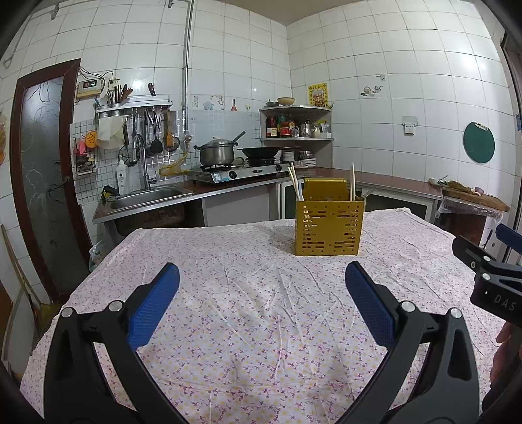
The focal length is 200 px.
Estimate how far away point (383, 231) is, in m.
0.526
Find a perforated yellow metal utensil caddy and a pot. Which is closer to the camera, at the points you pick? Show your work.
Perforated yellow metal utensil caddy: at (329, 221), depth ≈ 42.3 cm
Pot: at (218, 152), depth ≈ 130.7 cm
Depths: 42.3 < 130.7
Closer to the camera: perforated yellow metal utensil caddy
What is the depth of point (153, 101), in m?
1.176
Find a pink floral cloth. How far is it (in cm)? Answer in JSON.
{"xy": [261, 336], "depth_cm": 24.0}
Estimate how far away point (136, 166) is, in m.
1.274
